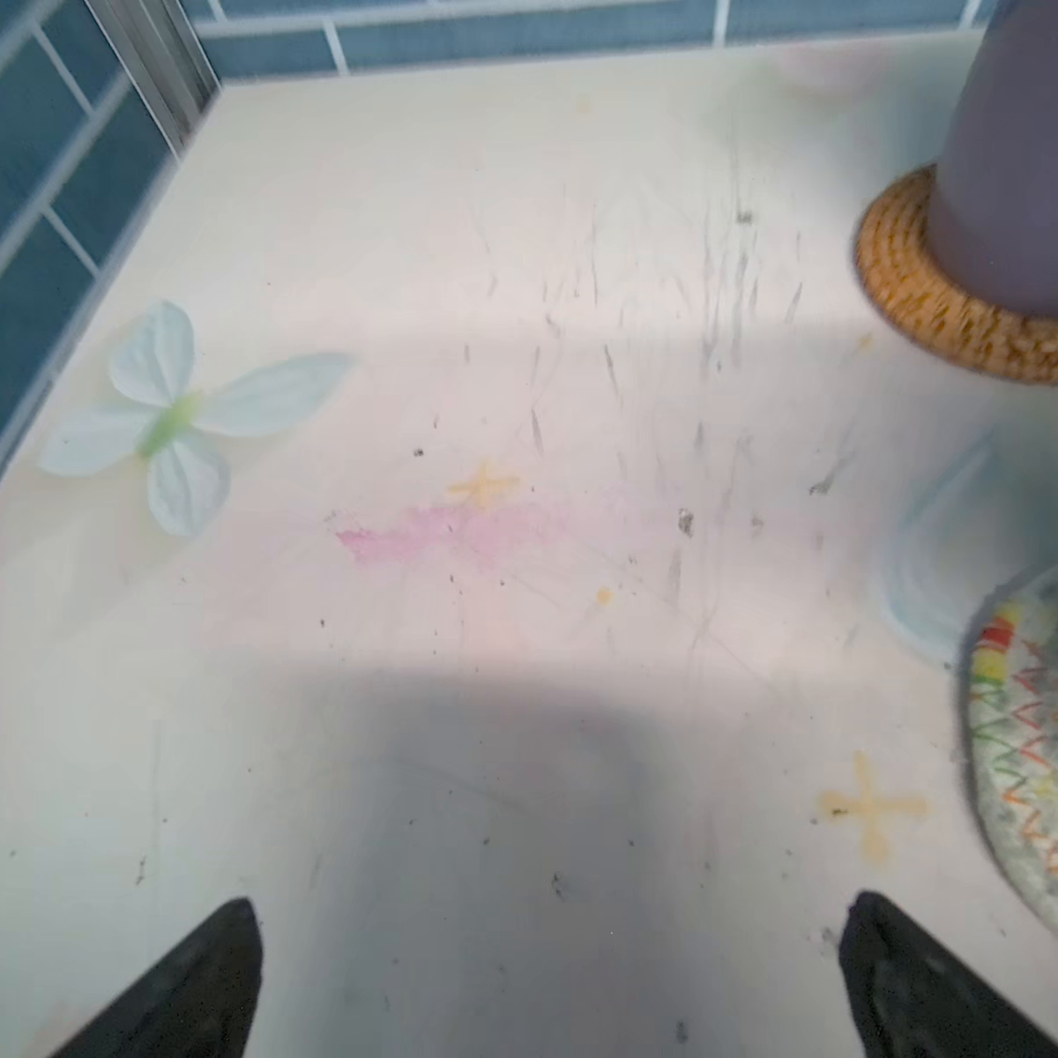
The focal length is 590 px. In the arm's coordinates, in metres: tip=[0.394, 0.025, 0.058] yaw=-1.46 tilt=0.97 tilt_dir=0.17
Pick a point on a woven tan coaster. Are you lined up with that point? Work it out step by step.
Woven tan coaster: pixel (942, 311)
Going straight down, the gripper lands at: (562, 921)
Gap right in the picture ~ 0.135 m
Gap up in the picture ~ 0.170 m
Picture right, in the arm's axes = (cos(yaw), sin(yaw)) = (cos(-1.46), sin(-1.46)) = (0.111, -0.994)
Picture up, in the arm's axes = (-sin(yaw), cos(yaw)) = (0.994, 0.111)
Move = gap right * picture right + gap up * picture up = 0.135 * (0.111, -0.994) + 0.170 * (0.994, 0.111) = (0.184, -0.115) m
Target = tip + move = (0.394, 0.025) + (0.184, -0.115) = (0.578, -0.090) m
Distance to move = sqrt(0.184**2 + (-0.115)**2) = 0.217 m
Lined up (within 0.02 m)? 0.217 >= 0.02, so no
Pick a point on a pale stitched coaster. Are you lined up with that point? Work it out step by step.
Pale stitched coaster: pixel (1052, 805)
Going straight down, the gripper lands at: (562, 921)
Gap right in the picture ~ 0.115 m
Gap up in the picture ~ 0.021 m
Picture right, in the arm's axes = (cos(yaw), sin(yaw)) = (cos(-1.46), sin(-1.46)) = (0.111, -0.994)
Picture up, in the arm's axes = (-sin(yaw), cos(yaw)) = (0.994, 0.111)
Move = gap right * picture right + gap up * picture up = 0.115 * (0.111, -0.994) + 0.021 * (0.994, 0.111) = (0.034, -0.112) m
Target = tip + move = (0.394, 0.025) + (0.034, -0.112) = (0.428, -0.087) m
Distance to move = sqrt(0.034**2 + (-0.112)**2) = 0.117 m
Lined up (within 0.02 m)? 0.117 >= 0.02, so no
